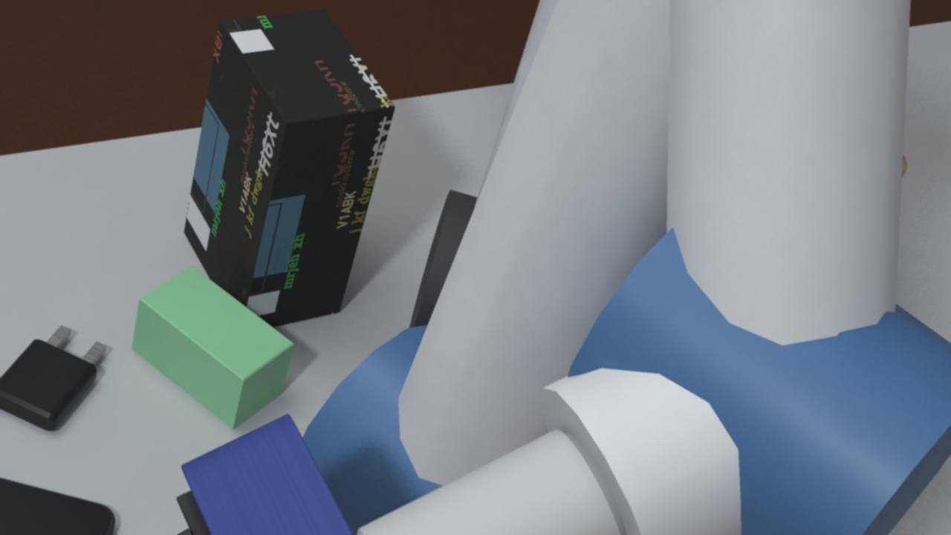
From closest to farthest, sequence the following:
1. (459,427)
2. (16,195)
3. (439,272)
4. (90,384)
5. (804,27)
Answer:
(804,27)
(459,427)
(439,272)
(90,384)
(16,195)

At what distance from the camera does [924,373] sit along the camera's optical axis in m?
0.495

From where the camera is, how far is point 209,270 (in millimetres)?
945

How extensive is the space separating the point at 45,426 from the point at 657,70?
1.470 feet

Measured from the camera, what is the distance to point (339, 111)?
2.733 feet

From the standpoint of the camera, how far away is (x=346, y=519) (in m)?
0.675

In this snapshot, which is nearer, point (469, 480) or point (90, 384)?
point (469, 480)

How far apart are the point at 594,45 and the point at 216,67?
0.397 meters

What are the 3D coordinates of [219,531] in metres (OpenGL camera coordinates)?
(-0.082, -0.085, -0.512)

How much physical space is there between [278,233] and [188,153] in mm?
177

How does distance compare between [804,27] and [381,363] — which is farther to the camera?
[381,363]

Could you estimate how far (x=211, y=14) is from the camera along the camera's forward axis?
2.344 metres

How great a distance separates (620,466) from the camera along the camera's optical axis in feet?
1.618

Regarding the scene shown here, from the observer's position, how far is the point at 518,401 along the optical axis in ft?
2.018

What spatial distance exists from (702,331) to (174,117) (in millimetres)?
1736

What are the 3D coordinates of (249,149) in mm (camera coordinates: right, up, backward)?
(-122, 64, -862)

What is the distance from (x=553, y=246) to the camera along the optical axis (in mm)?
571
